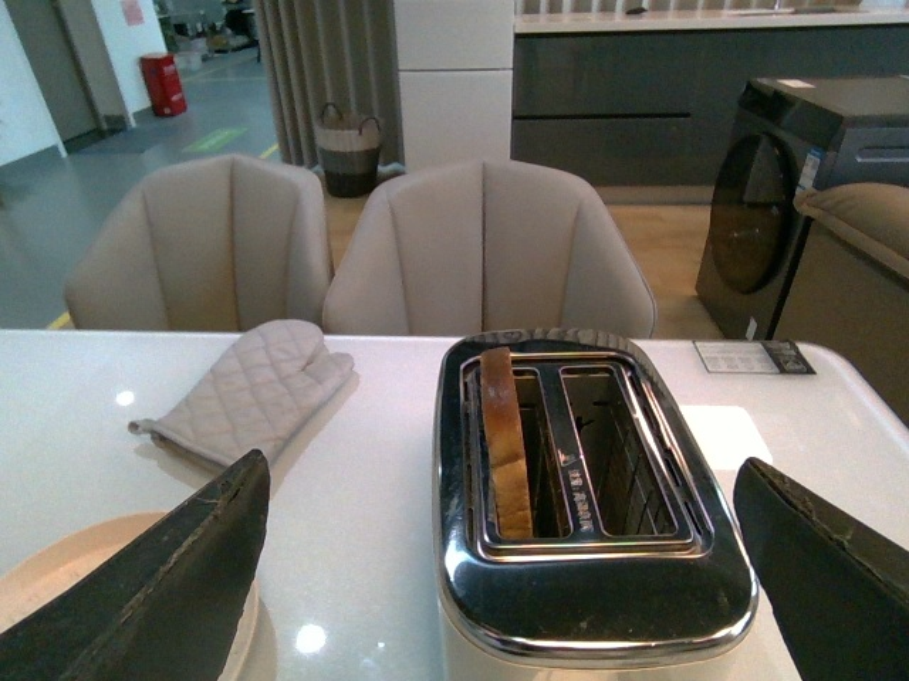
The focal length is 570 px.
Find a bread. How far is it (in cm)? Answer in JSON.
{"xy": [506, 449], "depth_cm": 30.8}
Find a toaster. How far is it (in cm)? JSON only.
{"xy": [591, 596], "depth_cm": 24.6}
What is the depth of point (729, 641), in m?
0.235
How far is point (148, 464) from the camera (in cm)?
58.5
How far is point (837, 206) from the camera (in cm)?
142.7
